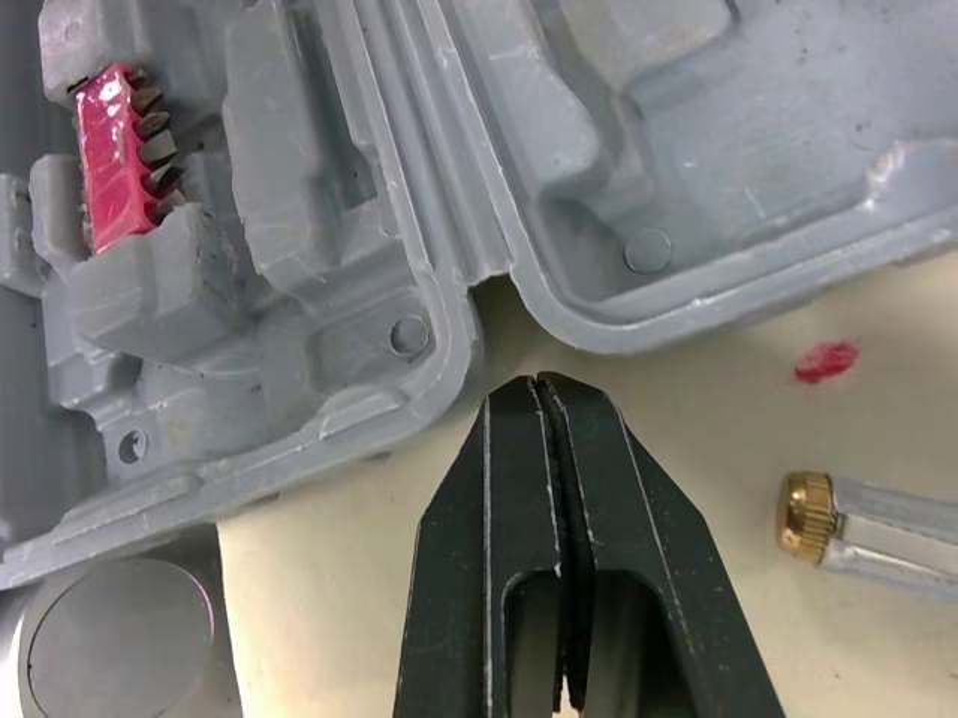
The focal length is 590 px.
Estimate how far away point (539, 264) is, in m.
0.089
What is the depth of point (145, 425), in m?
0.126
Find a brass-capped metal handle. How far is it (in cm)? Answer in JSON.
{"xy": [838, 524], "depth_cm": 8.5}
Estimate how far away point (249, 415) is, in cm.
11.9
